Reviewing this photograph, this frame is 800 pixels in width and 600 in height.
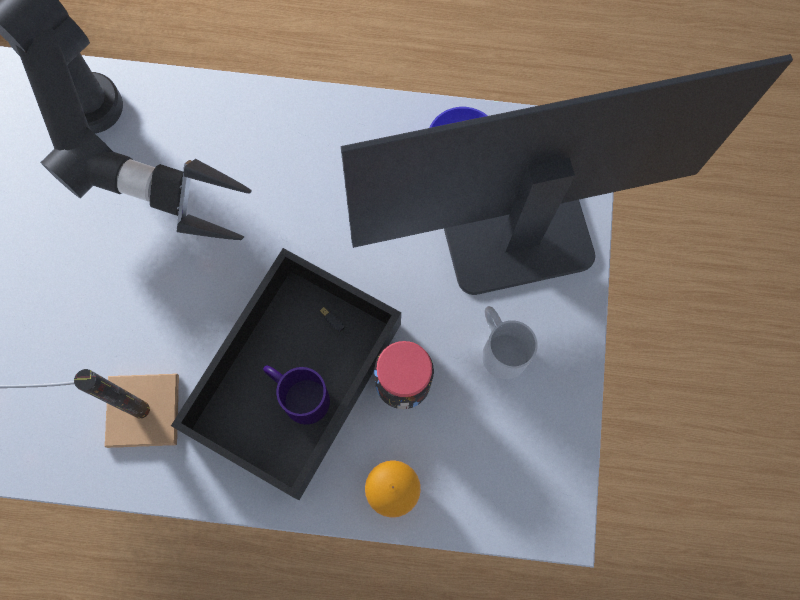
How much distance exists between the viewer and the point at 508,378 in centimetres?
131.2

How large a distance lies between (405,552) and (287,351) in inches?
37.86

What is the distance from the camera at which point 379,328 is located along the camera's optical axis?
1332 mm

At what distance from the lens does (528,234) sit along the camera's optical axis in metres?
1.298

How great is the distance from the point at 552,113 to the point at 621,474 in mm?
1396

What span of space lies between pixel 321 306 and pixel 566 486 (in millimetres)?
452

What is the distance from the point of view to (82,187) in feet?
4.117

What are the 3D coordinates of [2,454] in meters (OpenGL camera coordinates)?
(-0.579, -0.225, -1.276)

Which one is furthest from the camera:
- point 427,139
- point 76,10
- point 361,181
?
point 76,10

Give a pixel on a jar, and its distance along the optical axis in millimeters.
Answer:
(403, 374), 1203 millimeters

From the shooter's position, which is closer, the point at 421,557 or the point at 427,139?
the point at 427,139

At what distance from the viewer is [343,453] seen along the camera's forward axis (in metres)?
1.284

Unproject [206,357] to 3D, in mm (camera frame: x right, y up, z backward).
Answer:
(-291, -87, -1319)

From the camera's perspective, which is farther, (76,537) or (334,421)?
(76,537)

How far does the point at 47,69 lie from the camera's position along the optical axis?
119.8cm

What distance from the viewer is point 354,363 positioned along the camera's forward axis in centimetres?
131.7

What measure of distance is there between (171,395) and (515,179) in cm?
58.8

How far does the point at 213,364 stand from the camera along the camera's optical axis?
4.069 ft
